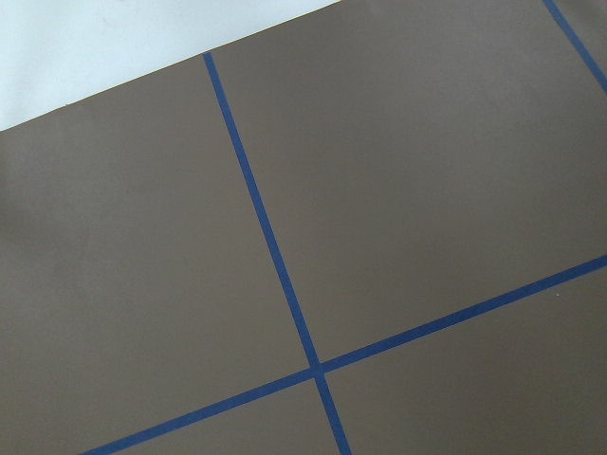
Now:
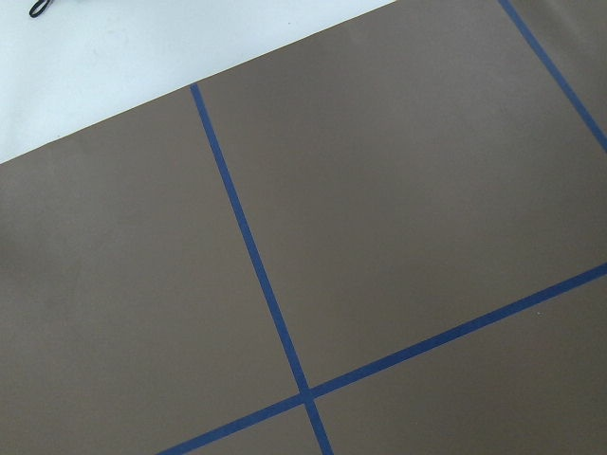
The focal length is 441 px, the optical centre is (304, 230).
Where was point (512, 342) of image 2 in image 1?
[529, 322]
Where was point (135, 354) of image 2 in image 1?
[143, 325]
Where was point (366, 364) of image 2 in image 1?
[379, 340]
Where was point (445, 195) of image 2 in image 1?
[464, 172]
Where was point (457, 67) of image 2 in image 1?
[480, 41]
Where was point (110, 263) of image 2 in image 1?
[119, 232]
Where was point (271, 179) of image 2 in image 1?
[286, 151]
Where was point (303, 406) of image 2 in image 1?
[313, 380]
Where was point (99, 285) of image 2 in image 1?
[107, 254]
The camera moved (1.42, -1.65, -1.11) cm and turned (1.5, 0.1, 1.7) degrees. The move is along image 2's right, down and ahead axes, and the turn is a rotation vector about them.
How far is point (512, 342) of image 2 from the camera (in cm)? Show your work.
In image 1: (529, 322)
Lens distortion: small
With the camera's turn undone = (529, 322) rotated by (-1.5, -0.1, -1.7) degrees = (532, 327)
Parallax in x = 532 - 512 = 20 px
Pixels from centre = 532 - 304 = 228 px
Depth = (focal length * move right - pixels from centre * move ahead) / parallax = (441 * 1.42 - 228 * (-1.11)) / 20 = (626.22 - (-253.08)) / 20 = 879.3 / 20 = 44.0 cm
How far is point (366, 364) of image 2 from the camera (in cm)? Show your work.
In image 1: (379, 340)
Lens distortion: small
With the camera's turn undone = (379, 340) rotated by (-1.5, -0.1, -1.7) degrees = (382, 350)
Parallax in x = 382 - 366 = 16 px
Pixels from centre = 382 - 304 = 78 px
Depth = (focal length * move right - pixels from centre * move ahead) / parallax = (441 * 1.42 - 78 * (-1.11)) / 16 = (626.22 - (-86.58)) / 16 = 712.8 / 16 = 44.5 cm
